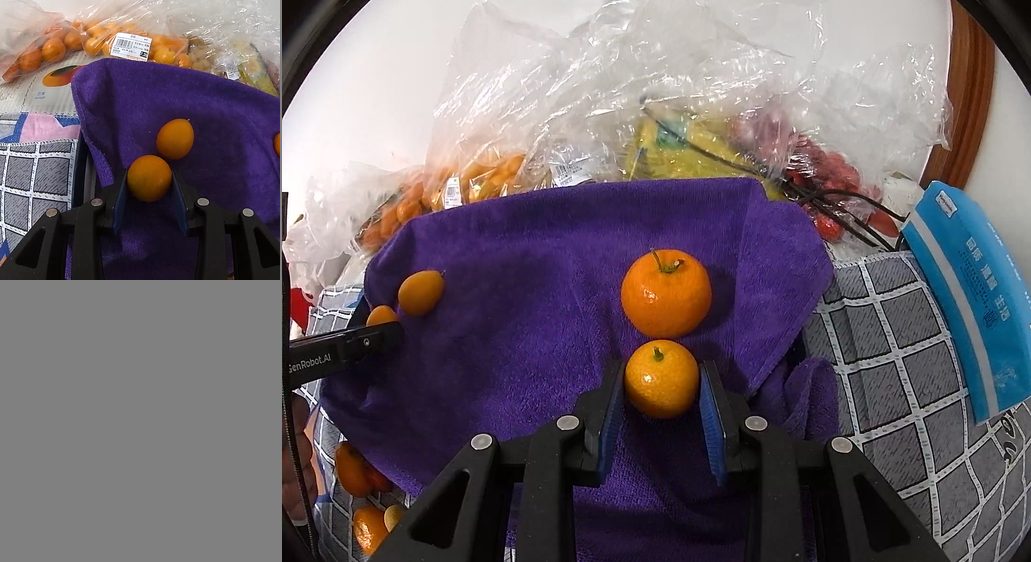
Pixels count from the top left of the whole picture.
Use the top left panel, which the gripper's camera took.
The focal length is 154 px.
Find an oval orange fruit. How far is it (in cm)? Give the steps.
Pixel: (174, 139)
Edge pixels: (174, 119), (174, 159)
Apparent size = 159 - 119 = 40 px
Real size ≈ 3.4 cm
Distance = focal length · real size / apparent size = 154 · 3.4 / 40 = 13.1 cm
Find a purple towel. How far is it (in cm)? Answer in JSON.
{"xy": [201, 101], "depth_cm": 18.1}
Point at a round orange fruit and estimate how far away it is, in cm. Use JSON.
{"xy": [149, 187], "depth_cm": 9.7}
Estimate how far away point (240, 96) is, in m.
0.184
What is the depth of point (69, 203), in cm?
10.6
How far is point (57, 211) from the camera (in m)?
0.062
